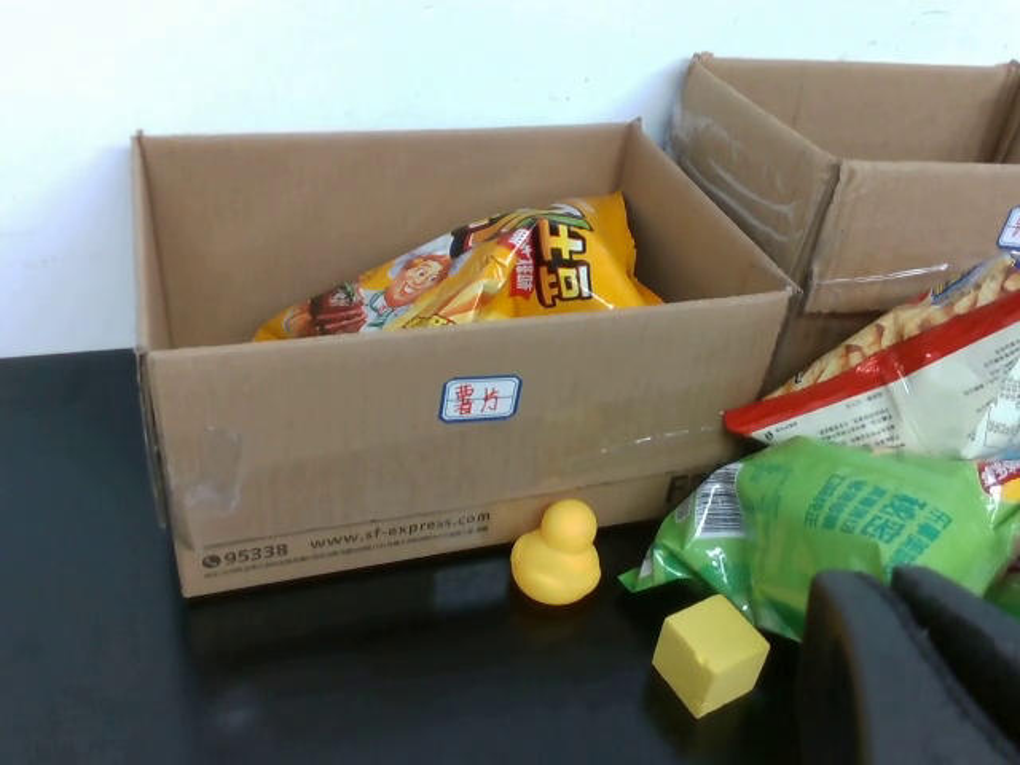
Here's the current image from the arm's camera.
Which direction of camera yaw, left or right, would bring the green bag at column 808, row 506 closer to the middle of the image?
right

Measured horizontally, which side edge of the photo is a longer distance from the green bag at column 808, row 506: left or right?
left

